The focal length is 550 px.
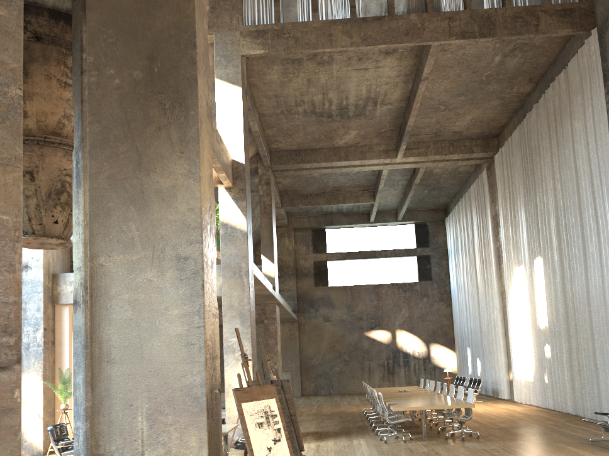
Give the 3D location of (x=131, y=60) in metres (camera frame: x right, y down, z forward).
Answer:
(-1.69, -1.61, 5.69)

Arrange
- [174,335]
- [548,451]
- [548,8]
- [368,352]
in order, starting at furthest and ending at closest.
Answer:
1. [368,352]
2. [548,8]
3. [548,451]
4. [174,335]

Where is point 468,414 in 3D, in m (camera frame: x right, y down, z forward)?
(3.41, 3.87, 11.05)

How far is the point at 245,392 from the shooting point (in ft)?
16.3

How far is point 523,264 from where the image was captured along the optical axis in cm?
1723

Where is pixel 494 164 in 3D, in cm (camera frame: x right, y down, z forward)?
(695, -228, 2070)

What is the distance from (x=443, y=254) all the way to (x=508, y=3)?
1706cm

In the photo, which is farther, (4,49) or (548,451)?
(548,451)

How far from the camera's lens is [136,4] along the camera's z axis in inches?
229

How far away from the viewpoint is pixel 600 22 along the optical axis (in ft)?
41.2

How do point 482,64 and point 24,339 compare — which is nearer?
point 24,339

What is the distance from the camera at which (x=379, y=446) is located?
10.4 metres

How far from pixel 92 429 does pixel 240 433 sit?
6.92 meters

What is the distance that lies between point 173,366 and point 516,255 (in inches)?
593

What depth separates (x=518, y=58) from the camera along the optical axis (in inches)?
595

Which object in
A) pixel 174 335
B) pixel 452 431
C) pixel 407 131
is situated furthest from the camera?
pixel 407 131

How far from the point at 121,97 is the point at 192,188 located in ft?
3.82

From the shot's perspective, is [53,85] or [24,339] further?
[24,339]

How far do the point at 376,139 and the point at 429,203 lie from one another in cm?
929

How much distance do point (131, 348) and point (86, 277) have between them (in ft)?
5.54

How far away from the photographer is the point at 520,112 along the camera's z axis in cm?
1788

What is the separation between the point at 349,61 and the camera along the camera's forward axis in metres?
14.9

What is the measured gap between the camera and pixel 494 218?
2075cm
